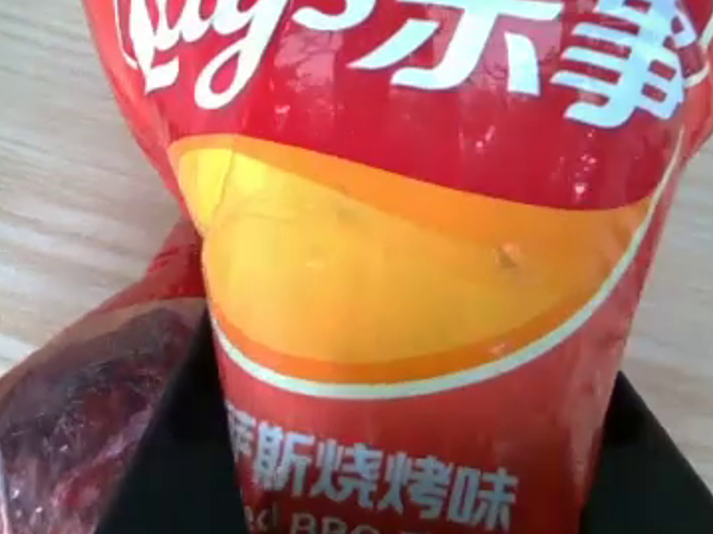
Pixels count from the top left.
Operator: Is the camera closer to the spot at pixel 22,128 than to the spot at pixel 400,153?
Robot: nope
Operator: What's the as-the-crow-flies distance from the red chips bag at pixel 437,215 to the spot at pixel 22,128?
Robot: roughly 16.1 centimetres
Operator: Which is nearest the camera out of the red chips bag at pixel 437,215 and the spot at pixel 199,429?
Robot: the red chips bag at pixel 437,215
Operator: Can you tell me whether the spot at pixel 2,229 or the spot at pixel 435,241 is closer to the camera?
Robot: the spot at pixel 435,241
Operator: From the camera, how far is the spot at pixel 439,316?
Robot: roughly 6.2 centimetres
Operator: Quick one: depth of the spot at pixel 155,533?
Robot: roughly 6.9 centimetres
